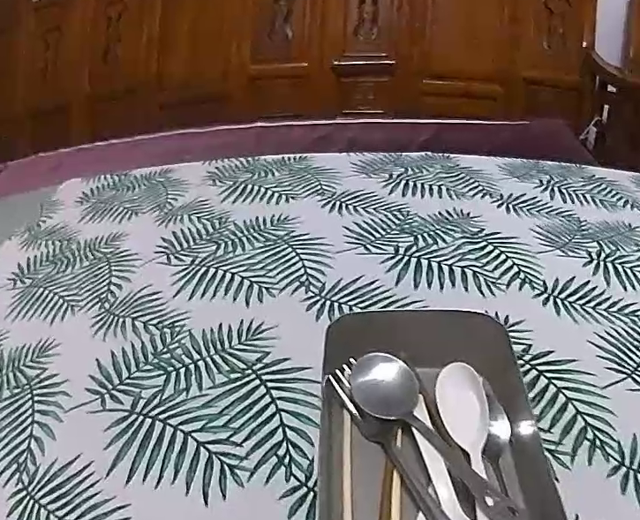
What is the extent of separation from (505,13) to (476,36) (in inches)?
4.12

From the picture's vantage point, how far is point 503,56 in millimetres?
1332

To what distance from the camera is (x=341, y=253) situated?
0.557 meters

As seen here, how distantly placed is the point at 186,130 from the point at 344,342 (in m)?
1.193

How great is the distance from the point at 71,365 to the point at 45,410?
53 millimetres

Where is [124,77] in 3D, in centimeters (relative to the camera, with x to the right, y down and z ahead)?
(-58.2, -54.8, 144.8)

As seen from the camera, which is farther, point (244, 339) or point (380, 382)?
point (244, 339)

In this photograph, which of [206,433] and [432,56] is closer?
[206,433]

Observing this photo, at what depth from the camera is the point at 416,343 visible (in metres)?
0.386

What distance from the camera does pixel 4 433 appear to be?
0.380 m

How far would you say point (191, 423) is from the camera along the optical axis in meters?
0.371

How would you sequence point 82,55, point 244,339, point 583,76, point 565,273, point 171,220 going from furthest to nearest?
1. point 82,55
2. point 583,76
3. point 171,220
4. point 565,273
5. point 244,339

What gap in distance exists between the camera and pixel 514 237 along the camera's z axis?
576mm

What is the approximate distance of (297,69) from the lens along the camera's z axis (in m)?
1.402

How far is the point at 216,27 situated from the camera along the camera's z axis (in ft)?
4.568

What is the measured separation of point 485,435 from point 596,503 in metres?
0.085

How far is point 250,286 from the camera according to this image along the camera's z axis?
0.518 metres

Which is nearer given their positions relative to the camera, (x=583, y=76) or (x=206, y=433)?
(x=206, y=433)

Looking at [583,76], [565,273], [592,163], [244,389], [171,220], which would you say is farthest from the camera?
[583,76]

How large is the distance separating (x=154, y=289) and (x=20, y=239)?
1.060ft

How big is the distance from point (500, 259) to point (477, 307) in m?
0.098

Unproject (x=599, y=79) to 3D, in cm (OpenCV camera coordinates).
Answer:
(64.9, -49.4, 118.8)

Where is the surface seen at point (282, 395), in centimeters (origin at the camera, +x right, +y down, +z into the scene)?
(-2.9, 9.6, 38.8)
